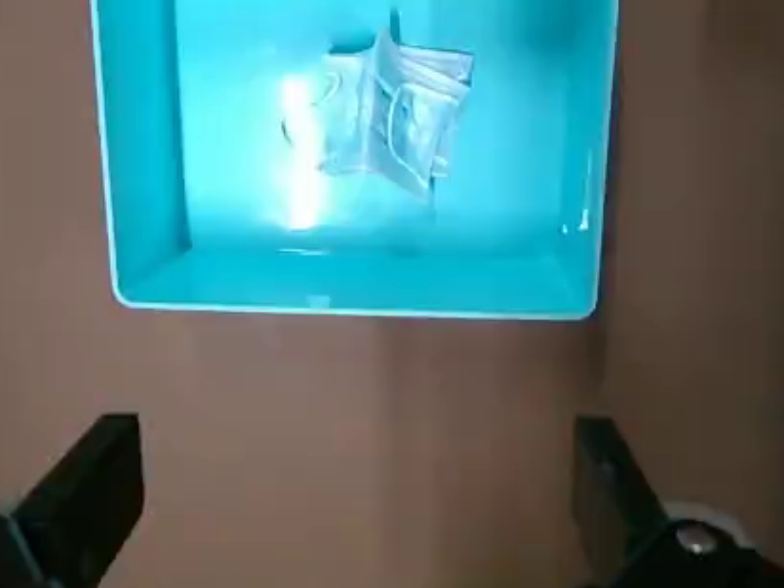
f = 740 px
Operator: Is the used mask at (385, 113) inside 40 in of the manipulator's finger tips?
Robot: Yep.
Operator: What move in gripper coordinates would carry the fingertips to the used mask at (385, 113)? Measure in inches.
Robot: 0.4 to the left, 2.2 up and 16.1 forward
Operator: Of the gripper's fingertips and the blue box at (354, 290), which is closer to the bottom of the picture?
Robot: The gripper's fingertips.
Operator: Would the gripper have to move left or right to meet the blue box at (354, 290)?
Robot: left
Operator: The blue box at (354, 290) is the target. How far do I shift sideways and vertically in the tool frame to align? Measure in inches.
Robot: 1.2 to the left and 2.6 down
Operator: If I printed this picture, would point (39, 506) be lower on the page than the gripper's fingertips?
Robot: Yep.
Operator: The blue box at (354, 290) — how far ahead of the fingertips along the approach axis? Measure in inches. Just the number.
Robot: 14.1
